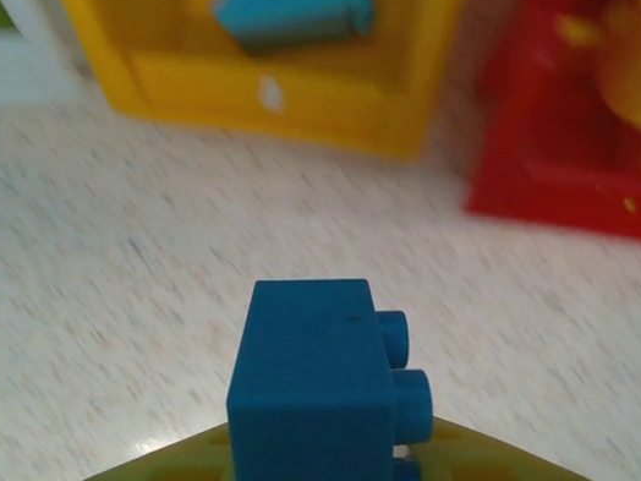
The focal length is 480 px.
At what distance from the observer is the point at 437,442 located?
7.6 centimetres

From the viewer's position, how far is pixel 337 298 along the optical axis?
2.83 inches

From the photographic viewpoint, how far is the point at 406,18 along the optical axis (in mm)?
199

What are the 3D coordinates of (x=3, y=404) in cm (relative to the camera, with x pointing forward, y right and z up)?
(23.0, -15.5, -8.0)

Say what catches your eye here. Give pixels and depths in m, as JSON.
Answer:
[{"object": "blue brick", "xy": [316, 404], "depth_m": 0.052}]

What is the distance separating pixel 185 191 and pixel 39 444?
5.66 inches

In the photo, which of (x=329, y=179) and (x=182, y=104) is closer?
(x=182, y=104)

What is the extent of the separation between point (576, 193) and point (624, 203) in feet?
0.053

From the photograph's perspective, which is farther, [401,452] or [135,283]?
[135,283]

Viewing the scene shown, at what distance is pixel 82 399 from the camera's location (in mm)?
225

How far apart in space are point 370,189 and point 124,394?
14.9 centimetres

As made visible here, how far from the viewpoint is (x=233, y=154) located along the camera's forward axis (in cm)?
21.4

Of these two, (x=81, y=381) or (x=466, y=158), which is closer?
(x=466, y=158)

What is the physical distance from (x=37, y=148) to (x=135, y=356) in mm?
107

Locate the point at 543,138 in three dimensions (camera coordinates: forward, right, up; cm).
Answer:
(19.2, 8.9, 4.1)

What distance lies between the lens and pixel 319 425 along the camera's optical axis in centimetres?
5.3

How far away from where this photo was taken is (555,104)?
0.190 meters

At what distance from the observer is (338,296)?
72 mm
